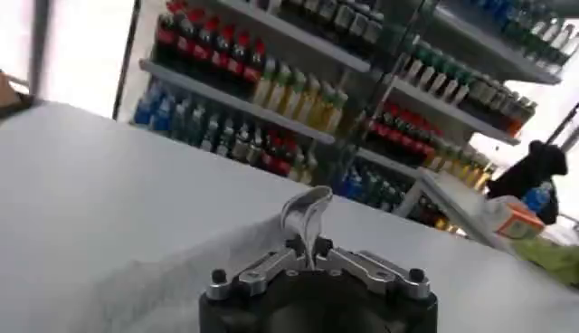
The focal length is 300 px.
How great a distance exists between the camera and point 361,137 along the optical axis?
1321mm

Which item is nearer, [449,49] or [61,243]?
[61,243]

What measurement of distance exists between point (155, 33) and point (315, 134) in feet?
2.602

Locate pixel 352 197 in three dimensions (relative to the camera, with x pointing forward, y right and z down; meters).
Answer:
(1.577, 0.327, 0.144)

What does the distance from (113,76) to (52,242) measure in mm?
1782

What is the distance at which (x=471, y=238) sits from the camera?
1.056 meters

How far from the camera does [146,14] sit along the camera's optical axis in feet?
3.771

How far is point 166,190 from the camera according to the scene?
0.431 meters

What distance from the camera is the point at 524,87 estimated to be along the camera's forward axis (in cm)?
180.0

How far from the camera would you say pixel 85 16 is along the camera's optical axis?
160.2 centimetres

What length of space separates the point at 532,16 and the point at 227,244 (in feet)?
5.838

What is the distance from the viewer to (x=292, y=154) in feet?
4.722

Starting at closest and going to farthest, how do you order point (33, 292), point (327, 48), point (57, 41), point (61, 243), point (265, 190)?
point (33, 292) < point (61, 243) < point (265, 190) < point (327, 48) < point (57, 41)

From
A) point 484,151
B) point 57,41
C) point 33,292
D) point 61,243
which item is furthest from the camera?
point 484,151

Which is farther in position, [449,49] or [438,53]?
[449,49]

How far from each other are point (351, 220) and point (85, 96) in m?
1.871

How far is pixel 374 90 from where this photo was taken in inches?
49.19

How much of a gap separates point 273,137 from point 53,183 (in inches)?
44.08

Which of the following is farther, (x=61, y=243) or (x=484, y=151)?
(x=484, y=151)

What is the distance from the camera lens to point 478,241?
102.6 centimetres

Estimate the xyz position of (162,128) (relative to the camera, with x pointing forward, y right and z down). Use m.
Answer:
(1.299, -0.559, -0.181)

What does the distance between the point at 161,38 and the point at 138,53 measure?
108mm

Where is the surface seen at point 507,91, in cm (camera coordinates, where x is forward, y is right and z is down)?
(149.6, 109.6, -39.7)
